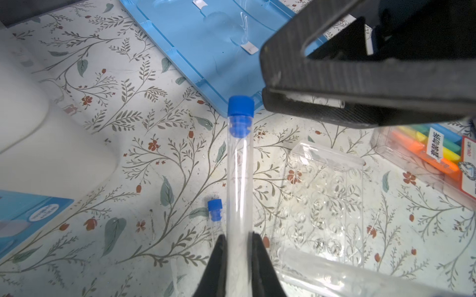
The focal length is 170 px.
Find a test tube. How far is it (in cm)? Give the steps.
Location: (240, 104)
Edge pixels: (227, 196), (252, 196)
Apparent size = 252 − 227 = 25 px
True size ≈ 1.4 cm
Depth = focal length × true size ÷ apparent size = 170 × 1.4 ÷ 25 = 9.5 cm
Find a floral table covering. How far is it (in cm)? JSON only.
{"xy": [128, 244], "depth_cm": 16.8}
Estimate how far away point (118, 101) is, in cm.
22.9
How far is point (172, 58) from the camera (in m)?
0.258
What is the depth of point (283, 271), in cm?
17.2
